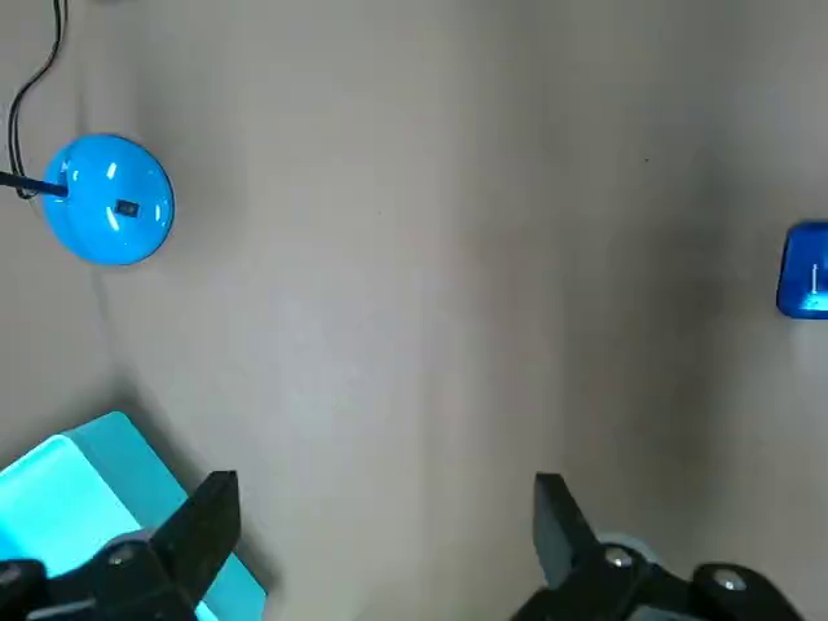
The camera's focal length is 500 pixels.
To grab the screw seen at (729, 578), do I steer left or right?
right

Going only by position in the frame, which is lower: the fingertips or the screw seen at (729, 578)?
the screw seen at (729, 578)

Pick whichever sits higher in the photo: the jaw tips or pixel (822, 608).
the jaw tips

